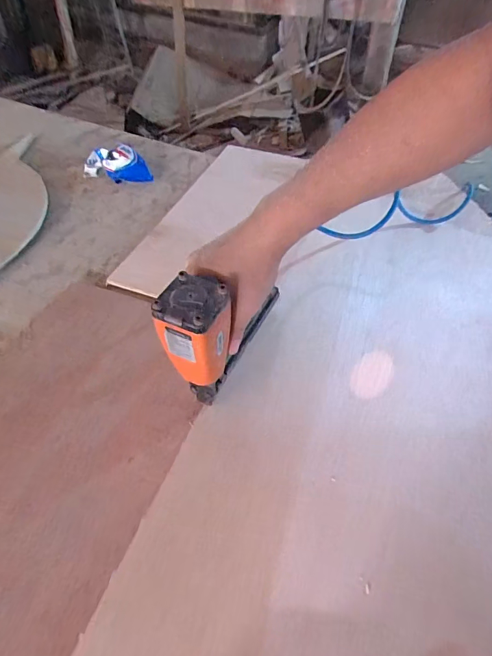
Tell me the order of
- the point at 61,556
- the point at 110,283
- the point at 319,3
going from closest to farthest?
the point at 61,556, the point at 110,283, the point at 319,3

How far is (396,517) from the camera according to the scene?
0.397 metres

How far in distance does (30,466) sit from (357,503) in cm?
34.3

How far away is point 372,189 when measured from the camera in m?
0.366

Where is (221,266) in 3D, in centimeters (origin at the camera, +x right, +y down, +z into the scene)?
(-2.3, -5.8, 37.7)

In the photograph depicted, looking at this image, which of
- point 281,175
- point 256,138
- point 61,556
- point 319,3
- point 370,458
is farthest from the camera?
point 256,138

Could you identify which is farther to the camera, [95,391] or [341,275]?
[341,275]

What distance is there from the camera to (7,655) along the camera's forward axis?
32.3 cm

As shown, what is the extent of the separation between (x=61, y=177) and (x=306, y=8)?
2027 mm

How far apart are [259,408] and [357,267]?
28.7 cm

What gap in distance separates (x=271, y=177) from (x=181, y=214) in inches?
8.66

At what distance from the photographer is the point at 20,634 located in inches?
13.09

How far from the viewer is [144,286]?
23.53 inches

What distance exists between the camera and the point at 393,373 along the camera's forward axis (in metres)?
0.511

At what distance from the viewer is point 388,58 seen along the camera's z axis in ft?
7.319

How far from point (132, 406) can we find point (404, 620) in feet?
1.110

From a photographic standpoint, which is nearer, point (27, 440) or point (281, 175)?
point (27, 440)

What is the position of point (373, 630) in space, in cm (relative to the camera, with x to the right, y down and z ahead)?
(10.9, 25.8, 34.2)

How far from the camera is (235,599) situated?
35.7cm

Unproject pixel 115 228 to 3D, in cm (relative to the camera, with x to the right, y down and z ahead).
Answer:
(-22.2, -16.8, 68.4)

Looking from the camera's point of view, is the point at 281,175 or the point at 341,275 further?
the point at 281,175

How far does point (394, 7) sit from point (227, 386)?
225.1 cm

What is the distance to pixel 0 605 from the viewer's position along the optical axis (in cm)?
34.6
